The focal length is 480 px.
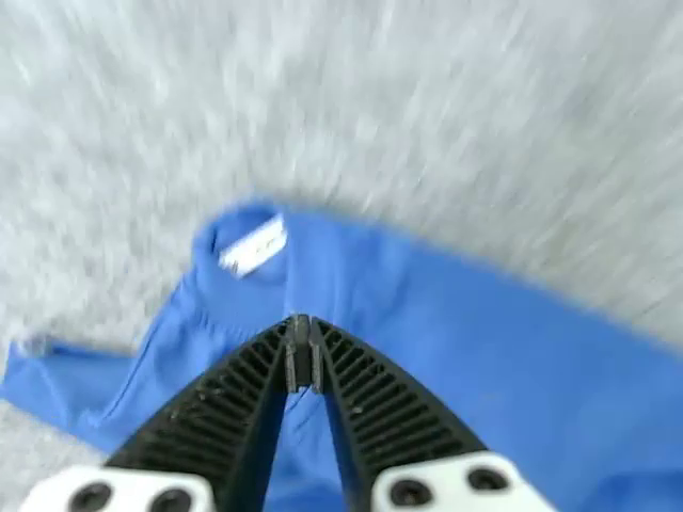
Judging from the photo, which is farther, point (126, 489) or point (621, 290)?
point (621, 290)

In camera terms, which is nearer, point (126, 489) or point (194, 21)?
point (126, 489)

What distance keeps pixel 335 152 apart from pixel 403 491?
0.14 meters

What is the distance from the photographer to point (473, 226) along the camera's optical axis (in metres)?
0.20

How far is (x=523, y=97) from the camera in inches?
7.65

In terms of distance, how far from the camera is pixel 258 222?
7.77 inches

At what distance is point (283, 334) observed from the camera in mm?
124

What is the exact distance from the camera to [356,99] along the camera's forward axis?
0.19 m

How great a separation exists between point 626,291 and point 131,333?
0.696 ft

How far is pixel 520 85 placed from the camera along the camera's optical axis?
19.4 centimetres

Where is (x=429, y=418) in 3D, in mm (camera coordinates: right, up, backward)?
(19, -31, -90)

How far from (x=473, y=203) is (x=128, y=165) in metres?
0.14

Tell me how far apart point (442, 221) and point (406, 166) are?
2.7 centimetres

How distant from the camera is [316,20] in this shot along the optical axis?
0.610 ft

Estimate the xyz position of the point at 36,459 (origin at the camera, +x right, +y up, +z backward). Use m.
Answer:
(-0.126, -0.090, -0.209)

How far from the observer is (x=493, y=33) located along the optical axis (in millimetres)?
190

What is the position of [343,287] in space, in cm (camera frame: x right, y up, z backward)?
(0.6, -1.4, -18.8)

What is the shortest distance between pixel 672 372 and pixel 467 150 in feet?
0.43

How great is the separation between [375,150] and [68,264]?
0.431 feet

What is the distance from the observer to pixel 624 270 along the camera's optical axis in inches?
8.27
